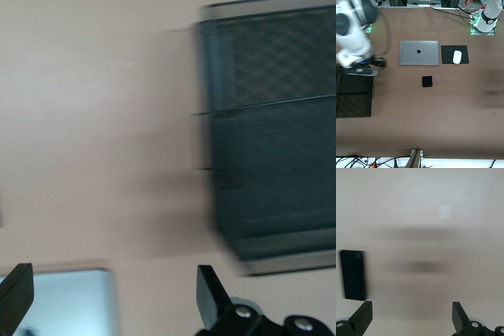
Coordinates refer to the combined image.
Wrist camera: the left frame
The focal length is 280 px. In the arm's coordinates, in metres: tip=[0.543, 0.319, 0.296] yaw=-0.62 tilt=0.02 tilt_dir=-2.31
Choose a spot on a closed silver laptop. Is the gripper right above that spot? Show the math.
Closed silver laptop: at (70, 306)
Spot straight below the gripper: (127, 182)
Gap right in the image ≈ -0.104 m
Gap up in the image ≈ -0.224 m
Image right, in the arm's axes = (cos(yaw), sin(yaw)) = (cos(-0.62), sin(-0.62)) = (0.814, -0.581)
Image up, in the arm's axes = (-sin(yaw), cos(yaw)) = (0.581, 0.814)
Move = gap right · image right + gap up · image up = -0.104 · (0.814, -0.581) + (-0.224) · (0.581, 0.814) = (-0.215, -0.122) m
New position = tip + move = (0.543, 0.319) + (-0.215, -0.122) = (0.328, 0.197) m
Distance to move = √((-0.215)² + (-0.122)²) = 0.247 m
Lined up (within 0.02 m)? 0.247 ≥ 0.02, so no
